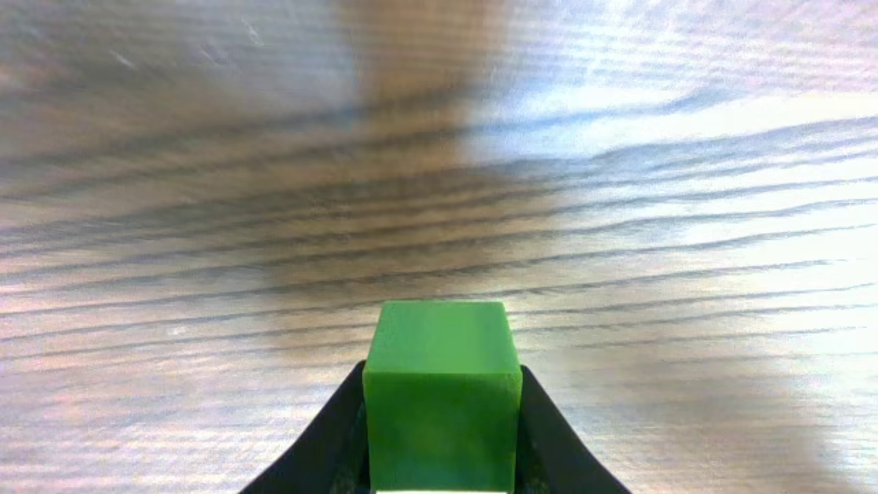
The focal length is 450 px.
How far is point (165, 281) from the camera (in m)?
0.14
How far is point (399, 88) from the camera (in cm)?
13.1
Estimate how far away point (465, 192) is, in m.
0.14
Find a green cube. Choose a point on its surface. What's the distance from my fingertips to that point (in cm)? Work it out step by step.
Where the fingertips would meet: at (438, 390), depth ≈ 9.9 cm
Green cube: at (443, 369), depth ≈ 7.5 cm
Ahead = object depth - fingertip depth = 7.5 - 9.9 = -2.4 cm
Right of the fingertips ≈ 0.1 cm
Down from the fingertips ≈ -1.1 cm
Straight-line distance = sqrt(ahead^2 + right^2 + down^2) = sqrt((-2.4)^2 + 0.1^2 + (-1.1)^2) = 2.6 cm
